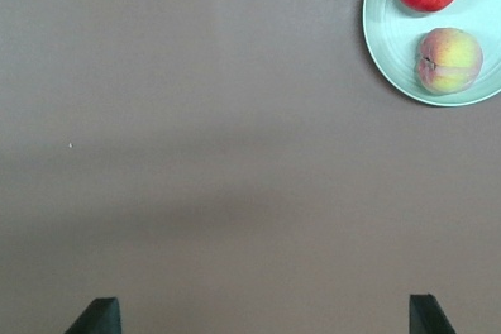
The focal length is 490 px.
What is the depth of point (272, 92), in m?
0.63
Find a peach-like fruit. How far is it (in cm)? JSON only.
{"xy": [451, 55], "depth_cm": 55.8}
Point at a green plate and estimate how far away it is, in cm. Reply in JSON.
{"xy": [499, 6], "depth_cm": 61.4}
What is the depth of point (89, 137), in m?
0.64
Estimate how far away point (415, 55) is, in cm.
62.3
